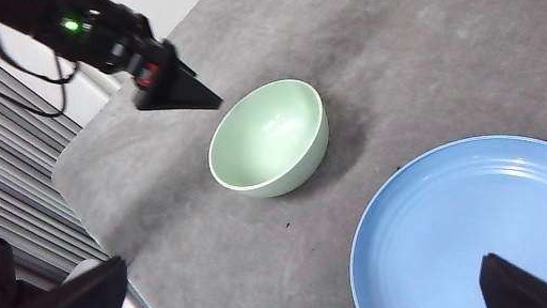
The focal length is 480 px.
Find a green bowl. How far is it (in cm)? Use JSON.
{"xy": [270, 138], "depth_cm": 55.0}
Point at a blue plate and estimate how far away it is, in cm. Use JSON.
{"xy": [455, 242], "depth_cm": 37.3}
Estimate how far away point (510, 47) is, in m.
0.453
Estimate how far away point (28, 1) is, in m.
0.367
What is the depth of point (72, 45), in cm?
39.5
